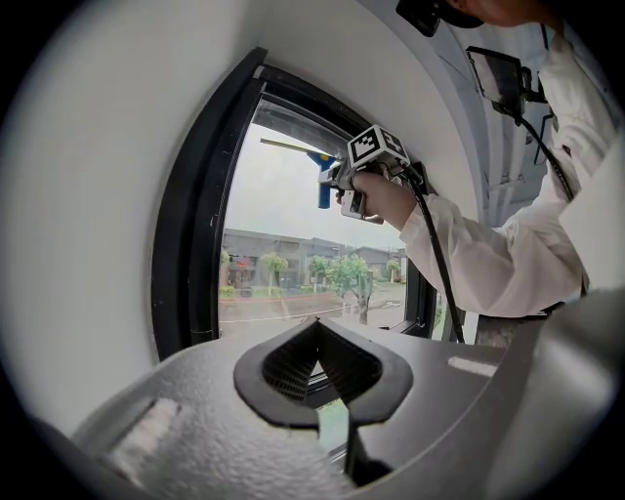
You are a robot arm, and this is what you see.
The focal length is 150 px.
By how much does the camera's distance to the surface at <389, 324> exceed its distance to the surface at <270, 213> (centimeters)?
24.4 centimeters.
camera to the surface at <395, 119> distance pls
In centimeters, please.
44.2 centimeters.
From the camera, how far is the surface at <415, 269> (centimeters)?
62.4 centimeters.
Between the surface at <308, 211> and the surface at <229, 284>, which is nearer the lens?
The surface at <229, 284>.
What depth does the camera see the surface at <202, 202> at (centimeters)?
18.2 centimeters.
